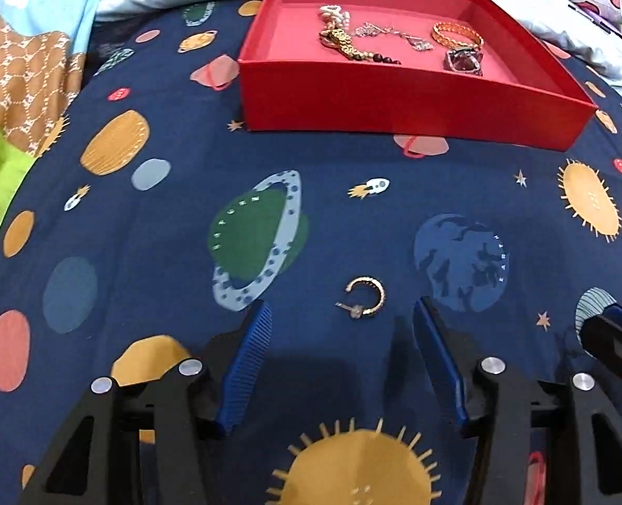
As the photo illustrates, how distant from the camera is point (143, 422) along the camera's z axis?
0.069m

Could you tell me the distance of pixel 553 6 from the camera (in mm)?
361

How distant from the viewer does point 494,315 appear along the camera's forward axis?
132 millimetres

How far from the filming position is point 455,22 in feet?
0.920

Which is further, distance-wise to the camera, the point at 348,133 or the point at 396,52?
the point at 396,52

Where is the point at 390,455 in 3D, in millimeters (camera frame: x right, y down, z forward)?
(29, 82, 107)

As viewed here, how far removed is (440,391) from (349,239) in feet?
0.275

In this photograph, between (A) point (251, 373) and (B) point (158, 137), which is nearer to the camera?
(A) point (251, 373)

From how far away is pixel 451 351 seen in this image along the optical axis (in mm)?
83

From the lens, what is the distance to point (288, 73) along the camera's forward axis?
0.143 meters

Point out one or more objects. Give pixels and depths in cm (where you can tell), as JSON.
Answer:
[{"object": "shallow red cardboard box", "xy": [409, 110], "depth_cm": 16.3}, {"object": "dark beaded strand", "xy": [377, 56]}, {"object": "post", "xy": [364, 297], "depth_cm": 13.7}, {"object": "silver chain", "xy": [376, 31]}, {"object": "gold braided bangle", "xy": [457, 33]}]

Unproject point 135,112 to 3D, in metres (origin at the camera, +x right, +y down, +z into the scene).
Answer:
(-0.131, -0.098, 0.194)

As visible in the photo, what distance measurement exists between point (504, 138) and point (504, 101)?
3.5 cm

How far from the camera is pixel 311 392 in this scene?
0.119 metres

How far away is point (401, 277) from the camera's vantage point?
0.141 metres

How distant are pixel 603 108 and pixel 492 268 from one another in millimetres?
318

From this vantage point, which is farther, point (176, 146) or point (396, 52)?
point (396, 52)

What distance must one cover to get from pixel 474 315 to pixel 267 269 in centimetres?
9.7
